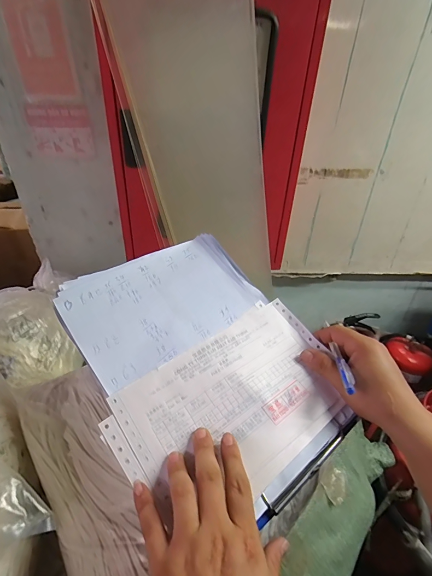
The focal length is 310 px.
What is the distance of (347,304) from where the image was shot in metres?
1.21

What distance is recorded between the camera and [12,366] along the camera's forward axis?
1.840 ft

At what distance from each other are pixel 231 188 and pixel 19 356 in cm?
50.7

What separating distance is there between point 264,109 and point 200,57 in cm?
18.0

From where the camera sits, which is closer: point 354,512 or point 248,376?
point 248,376

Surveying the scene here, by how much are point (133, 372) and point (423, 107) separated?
0.86 meters

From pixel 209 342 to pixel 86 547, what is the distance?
0.760ft

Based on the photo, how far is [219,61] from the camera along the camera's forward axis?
0.47 m

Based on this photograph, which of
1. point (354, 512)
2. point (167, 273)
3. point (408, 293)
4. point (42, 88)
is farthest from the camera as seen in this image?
point (408, 293)

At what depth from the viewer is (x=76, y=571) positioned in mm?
310

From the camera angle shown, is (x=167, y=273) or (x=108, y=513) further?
(x=167, y=273)

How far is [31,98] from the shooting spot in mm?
735

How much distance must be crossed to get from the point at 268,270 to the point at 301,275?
1.293 feet

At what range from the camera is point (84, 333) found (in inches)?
13.74

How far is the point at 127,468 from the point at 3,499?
0.11m

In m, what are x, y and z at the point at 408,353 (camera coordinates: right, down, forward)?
(0.661, 0.225, 1.081)

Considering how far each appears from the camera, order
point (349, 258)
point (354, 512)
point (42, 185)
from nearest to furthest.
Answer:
point (354, 512)
point (42, 185)
point (349, 258)

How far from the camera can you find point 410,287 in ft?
3.71

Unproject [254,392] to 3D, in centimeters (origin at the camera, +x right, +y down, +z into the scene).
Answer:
(4.1, 11.2, 33.7)

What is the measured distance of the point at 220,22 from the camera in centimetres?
42.9

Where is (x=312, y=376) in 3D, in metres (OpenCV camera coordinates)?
(0.112, 0.103, 0.365)

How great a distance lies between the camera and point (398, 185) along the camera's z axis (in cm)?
88.1
